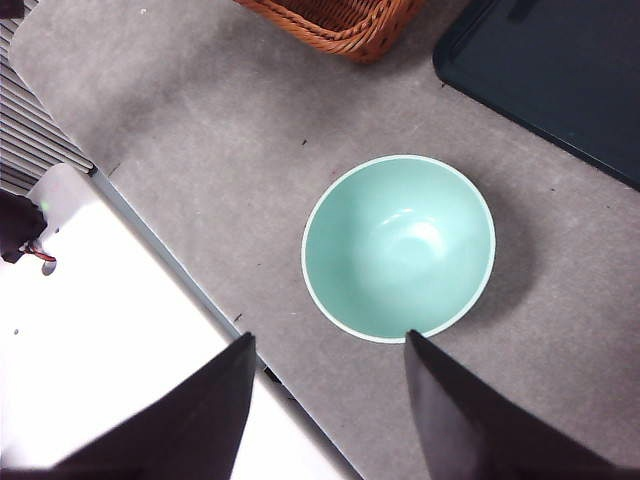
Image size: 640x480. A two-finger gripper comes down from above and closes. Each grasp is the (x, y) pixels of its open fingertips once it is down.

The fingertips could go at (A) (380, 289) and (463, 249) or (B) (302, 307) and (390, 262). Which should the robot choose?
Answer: B

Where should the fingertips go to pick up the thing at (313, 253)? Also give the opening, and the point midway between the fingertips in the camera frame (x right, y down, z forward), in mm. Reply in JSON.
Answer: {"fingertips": [[319, 320], [380, 272]], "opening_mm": 54, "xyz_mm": [15, 40, 311]}

